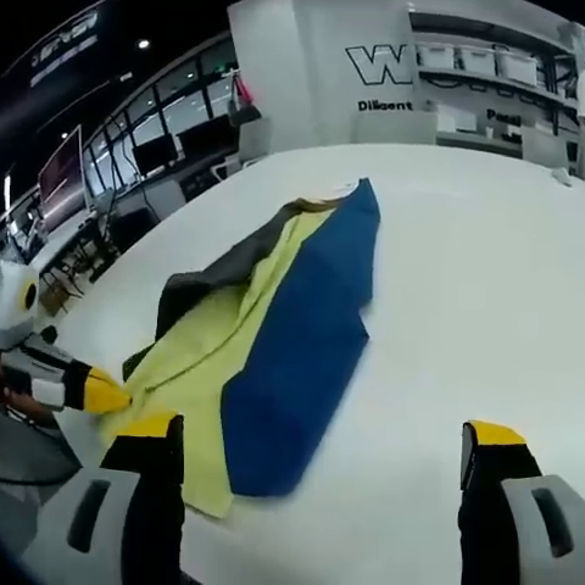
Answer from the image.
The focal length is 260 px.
Hey, how wide's the blue cloth at 279,405, in millimeters? Tell me briefly. My estimate is 81 millimetres.
Quick one: depth of the blue cloth at 279,405, in millimeters? Tell me briefly. Roughly 152 millimetres from the viewpoint.
